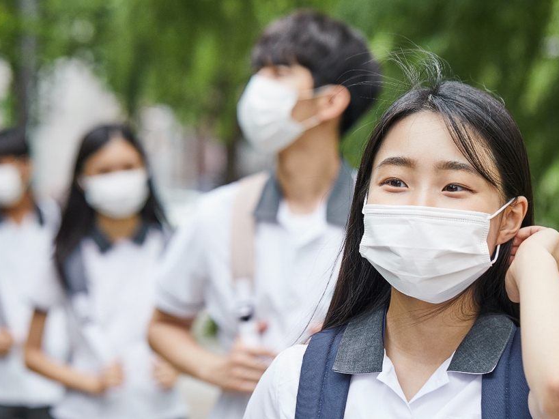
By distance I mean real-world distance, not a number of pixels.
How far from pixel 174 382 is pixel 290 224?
1.16 meters

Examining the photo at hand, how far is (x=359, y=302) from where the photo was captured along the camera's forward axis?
71.0 inches

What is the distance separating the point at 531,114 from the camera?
13.7ft

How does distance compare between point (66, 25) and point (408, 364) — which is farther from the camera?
point (66, 25)

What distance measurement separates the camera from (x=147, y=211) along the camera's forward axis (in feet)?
12.7

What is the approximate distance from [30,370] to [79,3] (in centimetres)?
465

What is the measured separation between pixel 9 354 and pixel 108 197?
4.04ft

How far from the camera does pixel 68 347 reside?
386 cm

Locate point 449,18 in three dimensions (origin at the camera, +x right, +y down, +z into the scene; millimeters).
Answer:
(812, -914, 3772)

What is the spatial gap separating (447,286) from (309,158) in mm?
1143

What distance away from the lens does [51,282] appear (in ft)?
11.3

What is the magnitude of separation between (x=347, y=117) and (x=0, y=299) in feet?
8.10

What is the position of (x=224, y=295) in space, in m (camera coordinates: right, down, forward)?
(-0.17, 0.27, 2.52)

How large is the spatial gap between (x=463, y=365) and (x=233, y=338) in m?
1.15

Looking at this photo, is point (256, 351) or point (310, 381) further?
point (256, 351)

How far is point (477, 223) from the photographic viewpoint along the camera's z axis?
1.58m

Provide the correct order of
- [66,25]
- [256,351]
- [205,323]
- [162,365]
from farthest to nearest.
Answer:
[205,323], [66,25], [162,365], [256,351]

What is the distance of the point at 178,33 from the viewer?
517cm

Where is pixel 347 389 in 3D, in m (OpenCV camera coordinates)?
(0.13, 0.36, 1.57)

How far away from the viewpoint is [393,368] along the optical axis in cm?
162

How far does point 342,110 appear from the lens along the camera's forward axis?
2732 mm

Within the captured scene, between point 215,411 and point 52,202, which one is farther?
point 52,202

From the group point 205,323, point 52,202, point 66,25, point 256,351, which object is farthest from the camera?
point 205,323
